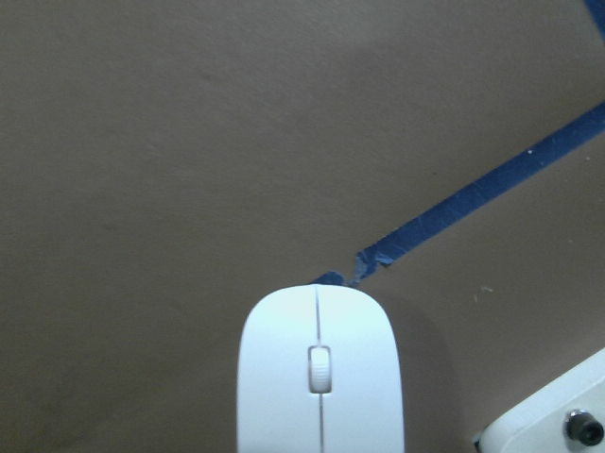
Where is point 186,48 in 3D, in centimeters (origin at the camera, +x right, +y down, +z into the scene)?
(-4.3, -6.8, 16.4)

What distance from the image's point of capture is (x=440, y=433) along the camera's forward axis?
17.5cm

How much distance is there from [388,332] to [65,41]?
0.520ft

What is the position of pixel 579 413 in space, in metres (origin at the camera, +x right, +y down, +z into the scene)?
(0.105, 0.070, 0.166)

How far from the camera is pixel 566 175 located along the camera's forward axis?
0.17 metres

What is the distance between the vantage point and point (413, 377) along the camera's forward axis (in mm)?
173

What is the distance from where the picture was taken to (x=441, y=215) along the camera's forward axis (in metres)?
0.17

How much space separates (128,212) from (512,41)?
0.16 meters

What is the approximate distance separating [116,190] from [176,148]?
27 mm

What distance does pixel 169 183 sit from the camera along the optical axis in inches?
6.55

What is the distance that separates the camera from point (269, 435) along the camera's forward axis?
0.14 metres

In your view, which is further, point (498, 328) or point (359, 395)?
point (498, 328)

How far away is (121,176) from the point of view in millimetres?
165

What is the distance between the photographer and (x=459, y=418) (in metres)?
0.17

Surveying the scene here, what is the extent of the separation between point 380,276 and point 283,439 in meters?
0.07

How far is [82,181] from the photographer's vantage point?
16.5 centimetres

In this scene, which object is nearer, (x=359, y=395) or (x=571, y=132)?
(x=359, y=395)

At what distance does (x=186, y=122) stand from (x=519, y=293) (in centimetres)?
14.5

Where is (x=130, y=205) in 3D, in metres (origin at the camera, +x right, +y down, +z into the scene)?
(-0.065, -0.009, 0.166)

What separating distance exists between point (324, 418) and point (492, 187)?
0.11 metres

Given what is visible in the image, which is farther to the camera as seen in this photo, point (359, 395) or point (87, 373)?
point (87, 373)
